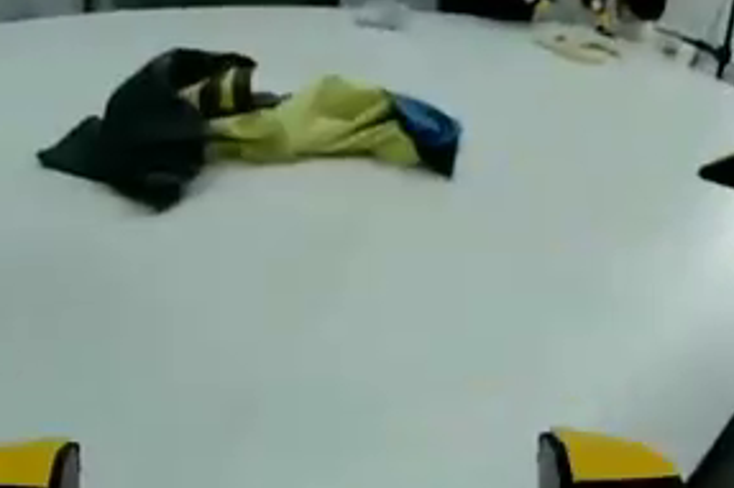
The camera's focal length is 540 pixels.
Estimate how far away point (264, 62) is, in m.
0.788
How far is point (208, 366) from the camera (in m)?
0.271
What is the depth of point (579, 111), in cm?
78.0
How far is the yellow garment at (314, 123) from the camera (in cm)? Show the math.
Physical size ≈ 6.9 cm
Edges: (314, 155), (315, 84)
Size in pixels = √((315 - 314)² + (155 - 84)²) = 71 px
Distance from the camera = focal length · physical size / size in pixels = 540 · 6.9 / 71 = 52.5 cm
